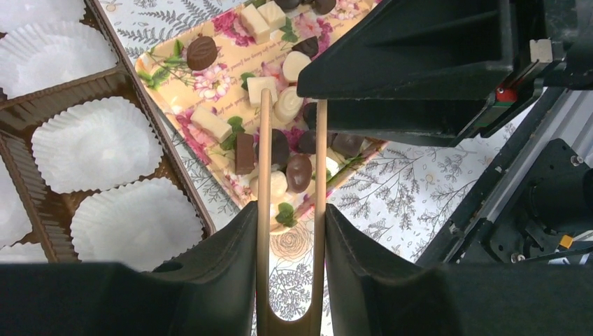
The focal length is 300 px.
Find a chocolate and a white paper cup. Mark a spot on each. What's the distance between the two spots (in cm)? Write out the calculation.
Chocolate: pixel (203, 52), depth ≈ 29.2 cm
White paper cup: pixel (97, 150), depth ≈ 25.8 cm
Offset in the image plane ≈ 12.7 cm
Depth offset = 29.2 - 25.8 = 3.4 cm
Total distance = √(offset in the image plane² + depth offset²) = √(12.7² + 3.4²) = 13.1 cm
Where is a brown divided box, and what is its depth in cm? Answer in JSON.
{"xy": [27, 110], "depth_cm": 22.2}
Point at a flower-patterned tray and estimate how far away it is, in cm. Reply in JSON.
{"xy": [182, 89], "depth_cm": 29.1}
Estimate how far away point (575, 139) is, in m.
0.41
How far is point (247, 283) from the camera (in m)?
0.10
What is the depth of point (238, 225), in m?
0.11
